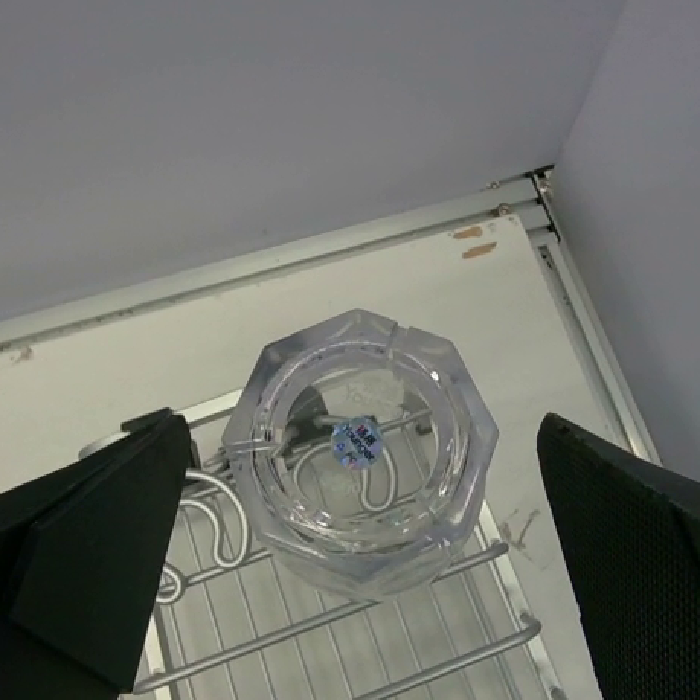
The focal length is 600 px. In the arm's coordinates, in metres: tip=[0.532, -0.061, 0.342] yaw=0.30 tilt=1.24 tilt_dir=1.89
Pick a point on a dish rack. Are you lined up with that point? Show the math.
Dish rack: pixel (238, 630)
Going straight down, the gripper lands at: (359, 417)
Error right in the image ≈ -0.109 m
Error up in the image ≈ -0.079 m
Image right, in the arm's axes = (cos(yaw), sin(yaw)) = (cos(0.30), sin(0.30)) = (0.955, 0.296)
Image up, in the arm's axes = (-sin(yaw), cos(yaw)) = (-0.296, 0.955)
Move = error right * image right + error up * image up = -0.109 * (0.955, 0.296) + (-0.079) * (-0.296, 0.955) = (-0.081, -0.108) m
New position = tip + move = (0.532, -0.061) + (-0.081, -0.108) = (0.451, -0.169) m
Length of the move = sqrt((-0.081)^2 + (-0.108)^2) = 0.135 m
Lined up (within 0.02 m)? 0.135 >= 0.02, so no
